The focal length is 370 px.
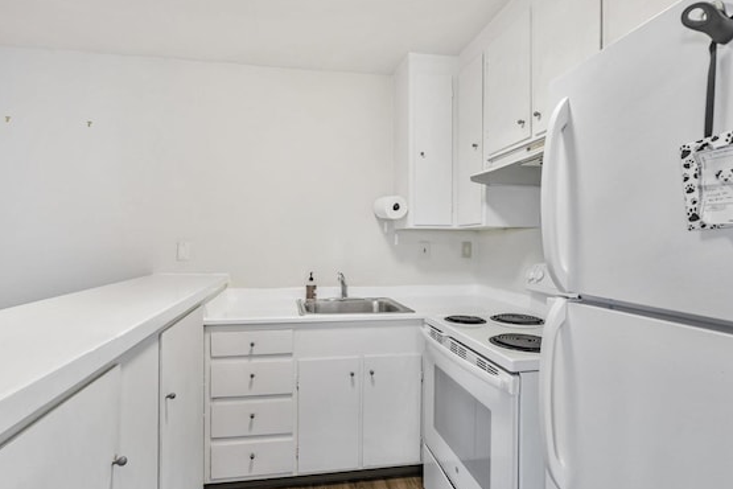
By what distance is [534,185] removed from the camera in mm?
1919

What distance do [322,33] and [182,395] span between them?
1970 mm

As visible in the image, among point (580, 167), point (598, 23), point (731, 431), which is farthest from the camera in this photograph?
point (598, 23)

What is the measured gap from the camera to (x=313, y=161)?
2.52m

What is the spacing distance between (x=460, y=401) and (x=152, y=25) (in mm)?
2488

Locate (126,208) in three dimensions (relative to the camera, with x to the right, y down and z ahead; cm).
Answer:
(-154, -23, 230)

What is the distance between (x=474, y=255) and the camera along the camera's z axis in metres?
2.68

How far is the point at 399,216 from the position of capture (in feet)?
7.79

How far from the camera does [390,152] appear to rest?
263cm

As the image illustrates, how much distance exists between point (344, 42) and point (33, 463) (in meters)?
2.29

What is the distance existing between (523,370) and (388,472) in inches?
48.5

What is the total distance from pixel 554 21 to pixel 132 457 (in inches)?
81.3

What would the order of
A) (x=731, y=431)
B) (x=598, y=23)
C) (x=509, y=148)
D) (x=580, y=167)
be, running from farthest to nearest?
(x=509, y=148), (x=598, y=23), (x=580, y=167), (x=731, y=431)

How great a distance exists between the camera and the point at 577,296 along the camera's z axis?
84 centimetres

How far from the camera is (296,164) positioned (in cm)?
249

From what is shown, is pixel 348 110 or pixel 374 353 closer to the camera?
pixel 374 353

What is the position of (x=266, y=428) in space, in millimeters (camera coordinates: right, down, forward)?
(-517, 948, 1849)

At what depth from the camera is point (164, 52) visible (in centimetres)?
228

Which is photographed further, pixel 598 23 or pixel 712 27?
pixel 598 23

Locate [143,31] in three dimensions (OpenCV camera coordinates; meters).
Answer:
(-1.26, -1.20, 2.05)

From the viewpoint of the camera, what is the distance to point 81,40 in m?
2.14

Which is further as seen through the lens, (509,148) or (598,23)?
(509,148)

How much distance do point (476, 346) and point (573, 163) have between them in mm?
814
